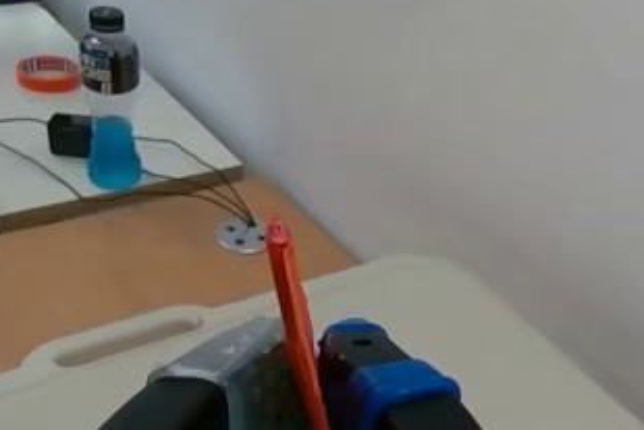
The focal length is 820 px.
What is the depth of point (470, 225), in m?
0.861
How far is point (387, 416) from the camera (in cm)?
9.9
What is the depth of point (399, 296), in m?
0.643
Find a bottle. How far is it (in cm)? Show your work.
Location: (111, 55)
Edge pixels: (106, 6), (119, 188)
Size in pixels = √((119 - 106)² + (188 - 6)²) = 182 px
Physical size ≈ 22.7 cm
Distance = focal length · physical size / size in pixels = 820 · 22.7 / 182 = 102.3 cm
